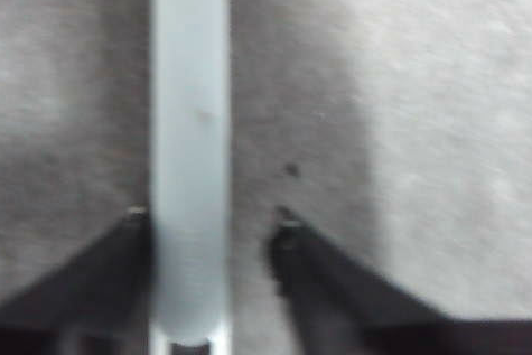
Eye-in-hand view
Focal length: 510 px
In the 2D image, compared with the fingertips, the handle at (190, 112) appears higher.
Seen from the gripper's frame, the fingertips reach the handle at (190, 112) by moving 5 millimeters left, 29 millimeters up and 5 millimeters forward.
